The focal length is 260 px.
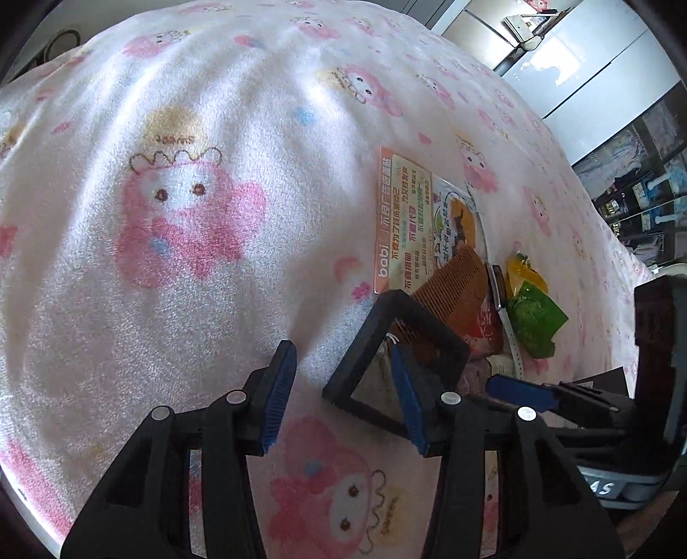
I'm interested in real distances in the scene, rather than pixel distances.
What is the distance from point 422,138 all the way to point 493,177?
12.7 cm

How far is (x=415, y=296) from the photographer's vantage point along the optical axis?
0.160 m

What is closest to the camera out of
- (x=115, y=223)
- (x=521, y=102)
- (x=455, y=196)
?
(x=115, y=223)

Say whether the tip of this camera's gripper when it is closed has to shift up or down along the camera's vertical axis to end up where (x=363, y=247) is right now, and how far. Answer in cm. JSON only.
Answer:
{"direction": "up", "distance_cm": 5.4}

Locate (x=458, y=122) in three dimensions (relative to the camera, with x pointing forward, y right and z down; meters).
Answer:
(0.281, 0.158, -0.212)

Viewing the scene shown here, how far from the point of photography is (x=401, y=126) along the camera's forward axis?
0.666ft

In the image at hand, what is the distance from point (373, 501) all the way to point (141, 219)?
180mm

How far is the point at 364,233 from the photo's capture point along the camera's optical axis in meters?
0.151

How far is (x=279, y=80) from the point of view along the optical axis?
0.153 m

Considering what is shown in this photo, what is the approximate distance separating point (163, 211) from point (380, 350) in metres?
0.128

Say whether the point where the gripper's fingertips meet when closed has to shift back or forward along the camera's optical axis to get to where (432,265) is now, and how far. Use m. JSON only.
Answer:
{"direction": "forward", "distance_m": 0.042}

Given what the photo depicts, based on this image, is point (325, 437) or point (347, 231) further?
point (347, 231)

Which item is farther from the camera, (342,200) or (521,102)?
(521,102)

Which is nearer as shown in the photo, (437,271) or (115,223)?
(115,223)

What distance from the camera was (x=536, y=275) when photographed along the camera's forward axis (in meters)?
0.217

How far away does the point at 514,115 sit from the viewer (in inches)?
19.64

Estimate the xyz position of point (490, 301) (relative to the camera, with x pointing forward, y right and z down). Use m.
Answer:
(0.212, 0.137, 0.018)

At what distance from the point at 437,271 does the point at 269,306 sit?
0.117 m

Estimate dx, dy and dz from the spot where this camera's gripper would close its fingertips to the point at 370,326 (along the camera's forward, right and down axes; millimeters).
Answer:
(-1, 15, -13)

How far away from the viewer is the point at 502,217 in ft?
0.811

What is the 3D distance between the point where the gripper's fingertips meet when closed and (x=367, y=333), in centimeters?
1.7

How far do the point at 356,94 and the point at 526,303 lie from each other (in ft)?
0.796

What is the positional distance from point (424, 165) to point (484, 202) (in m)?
0.088

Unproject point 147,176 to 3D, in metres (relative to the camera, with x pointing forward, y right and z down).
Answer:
(0.093, -0.090, -0.049)

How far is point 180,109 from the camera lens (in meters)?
0.108

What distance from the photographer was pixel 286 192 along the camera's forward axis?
132 millimetres

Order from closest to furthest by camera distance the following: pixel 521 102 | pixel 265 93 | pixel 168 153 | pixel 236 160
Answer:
1. pixel 168 153
2. pixel 236 160
3. pixel 265 93
4. pixel 521 102
